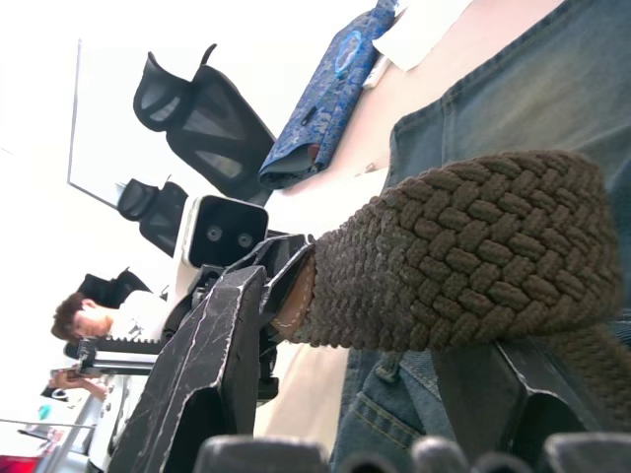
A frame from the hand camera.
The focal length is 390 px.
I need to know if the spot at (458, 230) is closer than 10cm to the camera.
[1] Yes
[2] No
1
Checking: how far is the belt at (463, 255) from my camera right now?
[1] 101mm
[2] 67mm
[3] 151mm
2
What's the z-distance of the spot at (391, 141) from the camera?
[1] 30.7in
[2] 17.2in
2
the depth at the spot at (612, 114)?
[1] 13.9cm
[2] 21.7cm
2
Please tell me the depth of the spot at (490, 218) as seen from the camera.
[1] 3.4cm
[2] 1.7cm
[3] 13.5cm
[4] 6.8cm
4
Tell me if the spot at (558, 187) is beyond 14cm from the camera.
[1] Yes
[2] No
2
